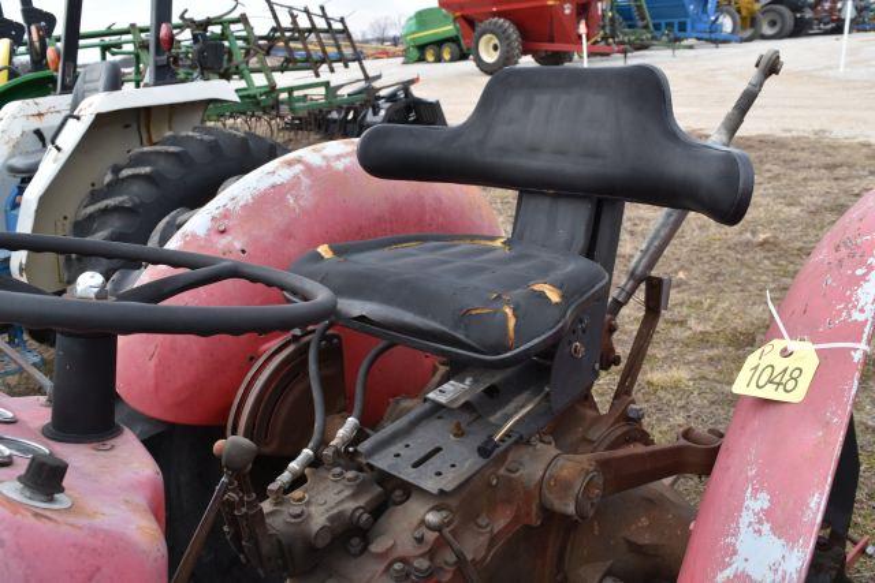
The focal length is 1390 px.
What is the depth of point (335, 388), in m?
2.09
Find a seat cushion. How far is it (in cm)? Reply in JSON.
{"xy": [455, 290], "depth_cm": 190.4}
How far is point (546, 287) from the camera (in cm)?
191.5
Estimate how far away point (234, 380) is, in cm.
212.7
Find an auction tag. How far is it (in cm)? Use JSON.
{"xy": [778, 372], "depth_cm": 178.4}
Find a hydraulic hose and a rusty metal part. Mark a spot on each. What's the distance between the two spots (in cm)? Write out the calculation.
Hydraulic hose: at (317, 419), depth: about 190.9 cm
Rusty metal part: at (624, 471), depth: about 198.1 cm
Offset in the image plane: about 43.6 cm
Depth offset = 198.1 - 190.9 = 7.2 cm
Total distance = sqrt(offset in the image plane^2 + depth offset^2) = sqrt(43.6^2 + 7.2^2) = 44.2 cm
